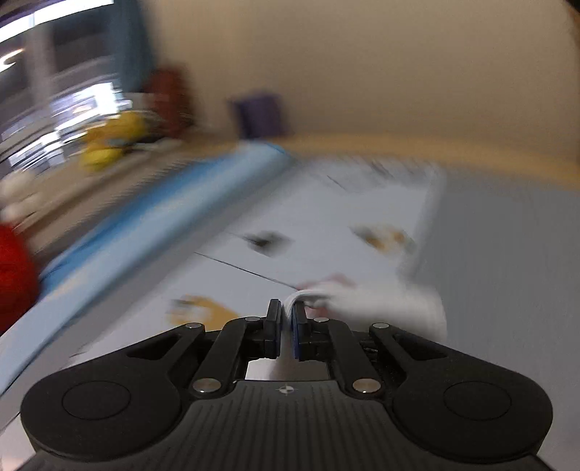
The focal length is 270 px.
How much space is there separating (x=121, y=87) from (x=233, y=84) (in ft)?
2.673

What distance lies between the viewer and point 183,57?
3.470 ft

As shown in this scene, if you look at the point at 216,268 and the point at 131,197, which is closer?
the point at 216,268

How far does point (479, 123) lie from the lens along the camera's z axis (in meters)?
0.651

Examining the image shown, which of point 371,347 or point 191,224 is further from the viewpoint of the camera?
point 191,224

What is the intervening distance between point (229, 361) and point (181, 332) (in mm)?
26

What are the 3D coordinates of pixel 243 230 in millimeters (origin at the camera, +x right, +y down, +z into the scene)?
(-83, -24, 513)

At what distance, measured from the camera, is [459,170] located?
519mm

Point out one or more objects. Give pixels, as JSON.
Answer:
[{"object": "white garment", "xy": [381, 301]}]

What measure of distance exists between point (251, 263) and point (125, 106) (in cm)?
159.9

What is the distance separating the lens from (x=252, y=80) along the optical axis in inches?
45.06

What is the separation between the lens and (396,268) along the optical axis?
31.8 cm

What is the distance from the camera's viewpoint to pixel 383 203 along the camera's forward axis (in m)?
0.470

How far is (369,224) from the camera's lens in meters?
0.420

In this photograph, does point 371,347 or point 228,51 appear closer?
point 371,347

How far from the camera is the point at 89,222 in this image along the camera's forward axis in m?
0.893

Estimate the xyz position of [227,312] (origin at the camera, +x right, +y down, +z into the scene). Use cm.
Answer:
(-7.4, 8.7, 32.6)

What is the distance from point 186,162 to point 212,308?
1092 mm
